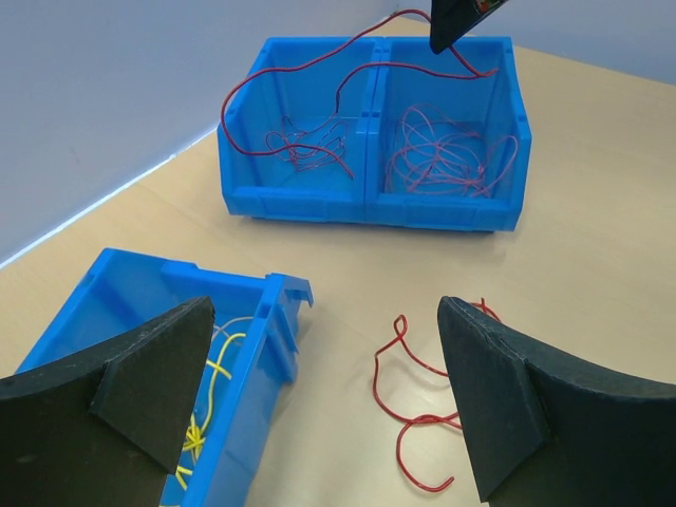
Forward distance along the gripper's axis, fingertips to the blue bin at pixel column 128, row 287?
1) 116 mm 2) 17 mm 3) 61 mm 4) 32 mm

1) 116 mm

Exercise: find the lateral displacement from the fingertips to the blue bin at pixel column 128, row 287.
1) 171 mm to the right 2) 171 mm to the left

2) 171 mm to the left

